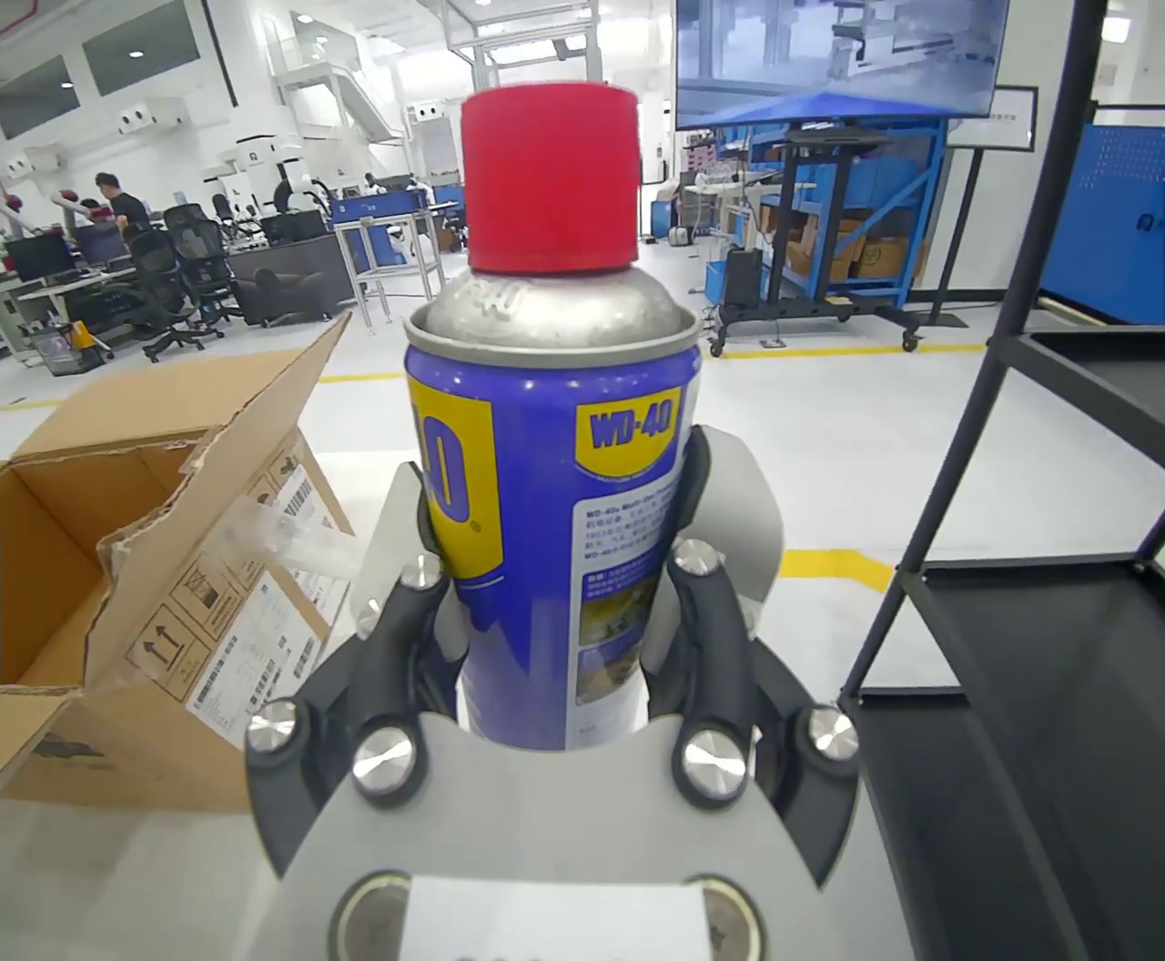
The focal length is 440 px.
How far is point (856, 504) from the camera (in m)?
1.342
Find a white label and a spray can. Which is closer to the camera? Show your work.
White label: pixel (268, 649), depth ≈ 31.8 cm
Spray can: pixel (552, 369), depth ≈ 7.3 cm
Depths: 7.3 < 31.8
Closer: spray can
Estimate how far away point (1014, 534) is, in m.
1.170
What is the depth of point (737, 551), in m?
0.088
